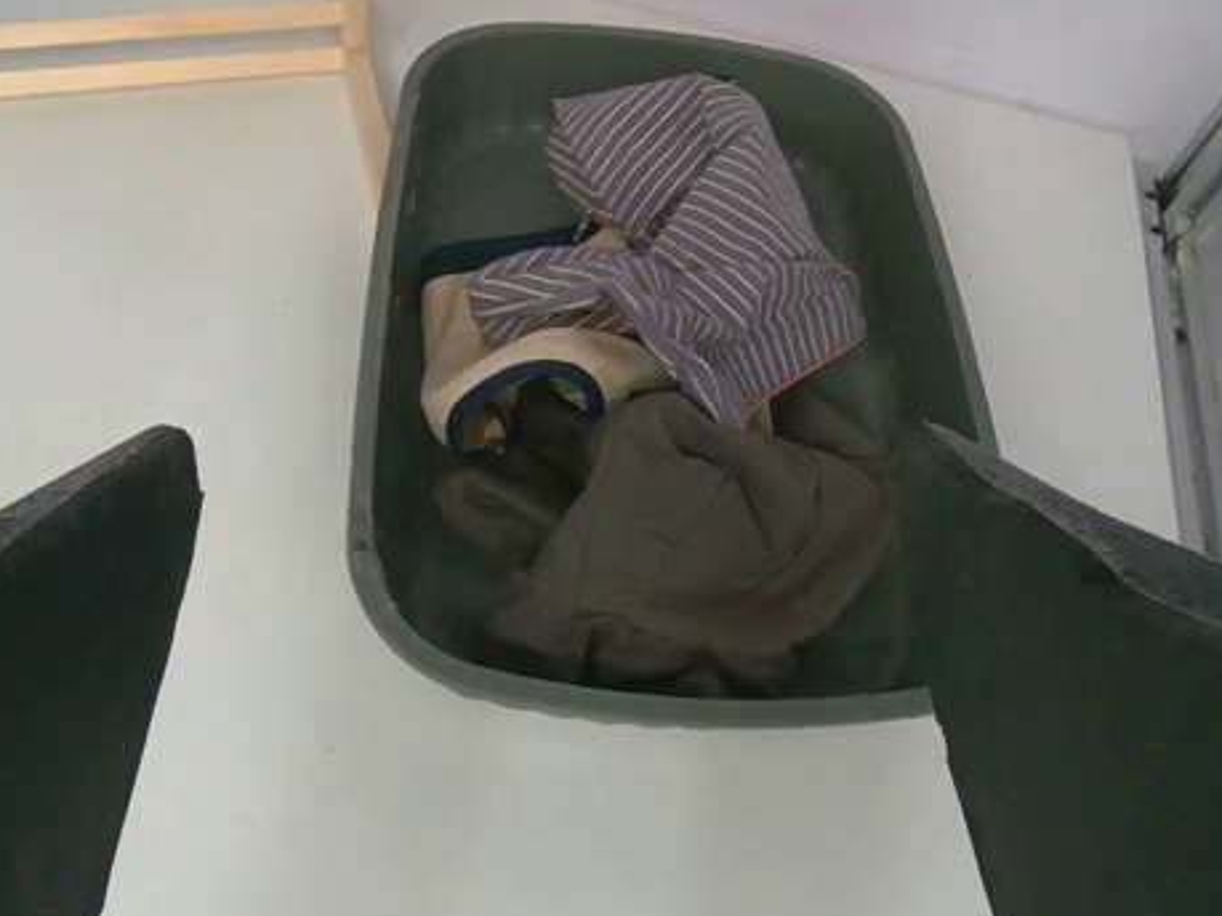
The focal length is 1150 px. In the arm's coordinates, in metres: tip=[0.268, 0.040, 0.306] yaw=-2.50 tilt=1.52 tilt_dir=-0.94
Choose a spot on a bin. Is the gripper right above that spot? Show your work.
Bin: at (379, 371)
Spot straight below the gripper: (466, 881)
Error right in the picture ~ -0.041 m
Error up in the picture ~ 0.164 m
Picture right, in the arm's axes = (cos(yaw), sin(yaw)) = (cos(-2.50), sin(-2.50)) = (-0.801, -0.598)
Picture up, in the arm's axes = (-sin(yaw), cos(yaw)) = (0.598, -0.801)
Move = error right * picture right + error up * picture up = -0.041 * (-0.801, -0.598) + 0.164 * (0.598, -0.801) = (0.131, -0.107) m
New position = tip + move = (0.268, 0.040) + (0.131, -0.107) = (0.399, -0.067) m
Distance to move = sqrt(0.131**2 + (-0.107)**2) = 0.169 m
Lined up (within 0.02 m)? 0.169 >= 0.02, so no
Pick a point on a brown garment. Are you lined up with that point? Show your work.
Brown garment: at (698, 557)
Spot straight below the gripper: (466, 881)
Error right in the picture ~ 0.080 m
Error up in the picture ~ 0.102 m
Picture right, in the arm's axes = (cos(yaw), sin(yaw)) = (cos(-2.50), sin(-2.50)) = (-0.801, -0.598)
Picture up, in the arm's axes = (-sin(yaw), cos(yaw)) = (0.598, -0.801)
Move = error right * picture right + error up * picture up = 0.080 * (-0.801, -0.598) + 0.102 * (0.598, -0.801) = (-0.003, -0.130) m
New position = tip + move = (0.268, 0.040) + (-0.003, -0.130) = (0.265, -0.090) m
Distance to move = sqrt((-0.003)**2 + (-0.130)**2) = 0.130 m
Lined up (within 0.02 m)? 0.130 >= 0.02, so no
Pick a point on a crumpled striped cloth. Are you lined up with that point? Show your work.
Crumpled striped cloth: at (698, 238)
Spot straight below the gripper: (466, 881)
Error right in the picture ~ 0.084 m
Error up in the picture ~ 0.231 m
Picture right, in the arm's axes = (cos(yaw), sin(yaw)) = (cos(-2.50), sin(-2.50)) = (-0.801, -0.598)
Picture up, in the arm's axes = (-sin(yaw), cos(yaw)) = (0.598, -0.801)
Move = error right * picture right + error up * picture up = 0.084 * (-0.801, -0.598) + 0.231 * (0.598, -0.801) = (0.071, -0.235) m
New position = tip + move = (0.268, 0.040) + (0.071, -0.235) = (0.339, -0.195) m
Distance to move = sqrt(0.071**2 + (-0.235)**2) = 0.245 m
Lined up (within 0.02 m)? 0.245 >= 0.02, so no
